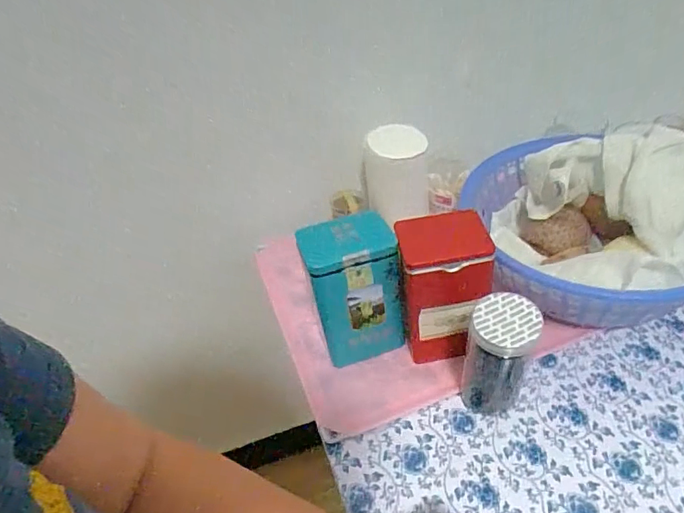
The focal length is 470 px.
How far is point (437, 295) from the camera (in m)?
0.441
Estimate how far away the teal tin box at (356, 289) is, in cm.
47.9
